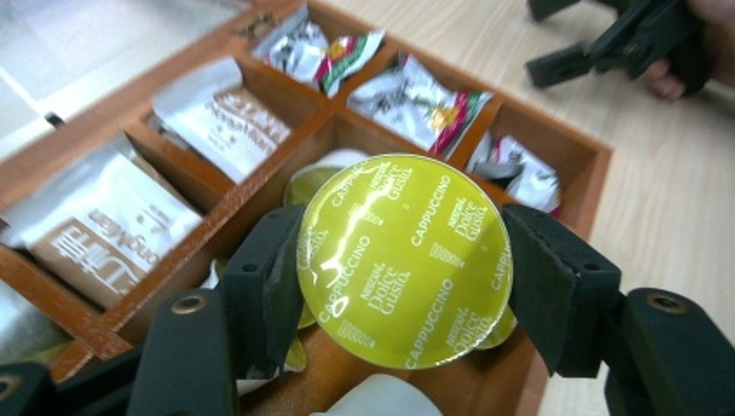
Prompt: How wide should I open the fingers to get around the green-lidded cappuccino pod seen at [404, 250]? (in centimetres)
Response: 5.0 centimetres

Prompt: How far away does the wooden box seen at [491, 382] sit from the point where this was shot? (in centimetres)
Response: 15.2 centimetres

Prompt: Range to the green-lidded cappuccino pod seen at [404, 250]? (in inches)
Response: 3.4 inches

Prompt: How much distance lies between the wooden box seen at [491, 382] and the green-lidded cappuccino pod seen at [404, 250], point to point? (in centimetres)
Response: 9.9 centimetres

